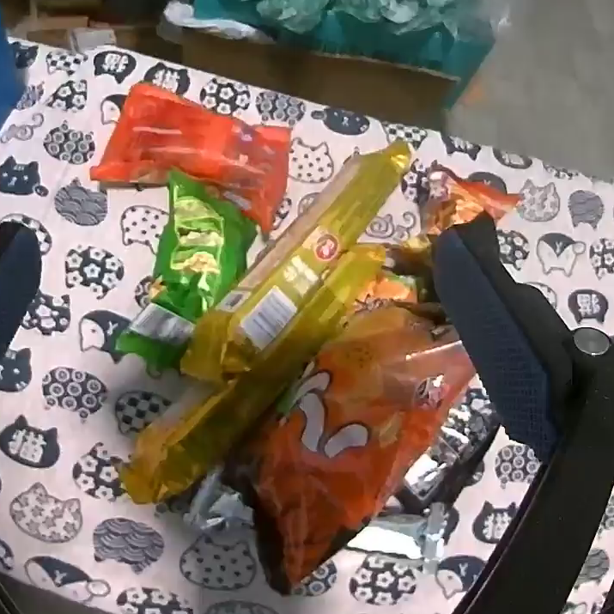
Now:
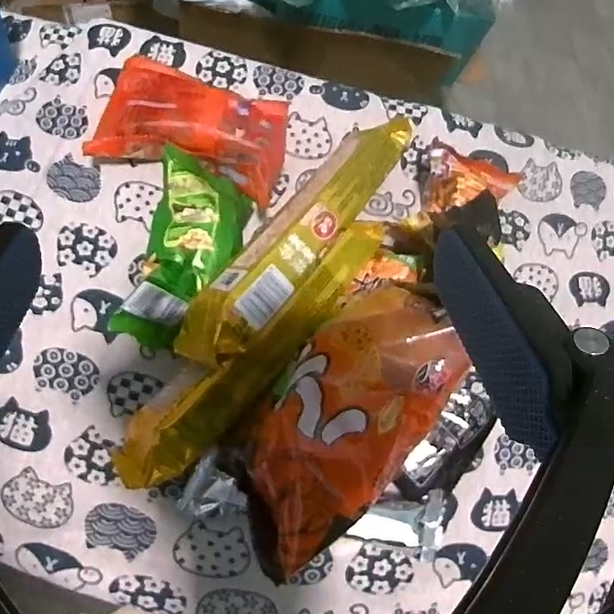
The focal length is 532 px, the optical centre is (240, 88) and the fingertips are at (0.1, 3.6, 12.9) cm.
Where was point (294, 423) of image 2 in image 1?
[298, 438]
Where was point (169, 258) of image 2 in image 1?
[175, 281]
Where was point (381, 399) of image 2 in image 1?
[382, 414]
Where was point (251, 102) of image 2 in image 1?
[254, 128]
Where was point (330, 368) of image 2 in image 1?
[332, 385]
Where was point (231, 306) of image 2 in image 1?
[236, 326]
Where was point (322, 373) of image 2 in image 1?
[325, 390]
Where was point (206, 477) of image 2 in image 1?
[212, 492]
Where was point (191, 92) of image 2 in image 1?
[195, 118]
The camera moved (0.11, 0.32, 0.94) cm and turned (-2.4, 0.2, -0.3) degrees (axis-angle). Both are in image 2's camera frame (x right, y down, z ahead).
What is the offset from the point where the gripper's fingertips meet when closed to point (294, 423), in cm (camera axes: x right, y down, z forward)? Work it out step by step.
Match in image 1: (298, 438)
Lens distortion: too large to triangulate
Depth ≈ 19.6 cm
Right of the camera ≈ 2.4 cm
Down from the camera ≈ 14.5 cm
From the fingertips = (right, down, depth) − fingertips = (2.4, 14.5, 19.6) − (0.1, 3.6, 12.9) = (2.3, 10.9, 6.7) cm
Between the fingers? no
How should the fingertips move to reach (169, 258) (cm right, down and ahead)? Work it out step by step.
Match in image 1: (175, 281)
Lens distortion: small
Corrected for the turn = (175, 281) rotated by (2.4, -0.2, 0.3) degrees = (173, 256)
Shift in x = 173 − 169 = 4 px, too small to triangulate
Depth ≈ 30.7 cm
Right of the camera ≈ -4.3 cm
Down from the camera ≈ 10.3 cm
From the fingertips = (right, down, depth) − fingertips = (-4.3, 10.3, 30.7) − (0.1, 3.6, 12.9) = (-4.4, 6.7, 17.8) cm
Between the fingers? no
